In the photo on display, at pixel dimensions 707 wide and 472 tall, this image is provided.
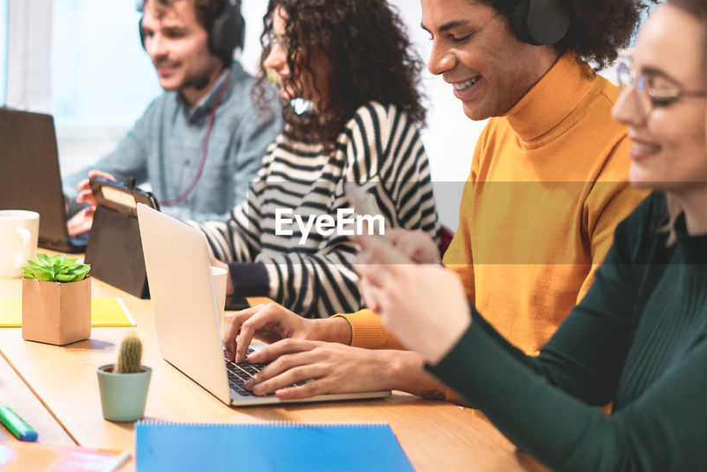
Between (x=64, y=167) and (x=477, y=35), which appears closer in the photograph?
(x=477, y=35)

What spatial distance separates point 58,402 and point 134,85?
2751mm

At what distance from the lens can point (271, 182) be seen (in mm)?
2277

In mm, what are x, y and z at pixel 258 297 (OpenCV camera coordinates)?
(-172, 111, 1923)

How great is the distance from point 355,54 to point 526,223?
85cm

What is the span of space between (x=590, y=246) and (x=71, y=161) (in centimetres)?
254

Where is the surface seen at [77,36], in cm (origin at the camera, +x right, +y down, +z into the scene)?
(-96, -70, 372)

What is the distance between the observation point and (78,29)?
371 cm

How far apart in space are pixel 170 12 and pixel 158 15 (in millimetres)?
37

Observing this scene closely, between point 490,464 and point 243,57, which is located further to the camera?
point 243,57

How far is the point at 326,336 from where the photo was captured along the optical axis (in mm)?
1482

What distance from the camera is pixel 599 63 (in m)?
1.53

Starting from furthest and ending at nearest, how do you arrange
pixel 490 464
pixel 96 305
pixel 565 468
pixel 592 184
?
pixel 96 305
pixel 592 184
pixel 490 464
pixel 565 468

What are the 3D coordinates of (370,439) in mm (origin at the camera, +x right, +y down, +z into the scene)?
(19, 217, 1126)

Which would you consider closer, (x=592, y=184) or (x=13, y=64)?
(x=592, y=184)

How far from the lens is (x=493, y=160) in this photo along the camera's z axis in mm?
1621

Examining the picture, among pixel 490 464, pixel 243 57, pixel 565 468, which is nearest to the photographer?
pixel 565 468

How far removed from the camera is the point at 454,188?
9.70ft

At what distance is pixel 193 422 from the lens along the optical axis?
1177mm

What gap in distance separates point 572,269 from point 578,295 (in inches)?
1.4

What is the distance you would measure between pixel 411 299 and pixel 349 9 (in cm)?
139

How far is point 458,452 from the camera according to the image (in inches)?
43.5

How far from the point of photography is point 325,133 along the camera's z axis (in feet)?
7.18
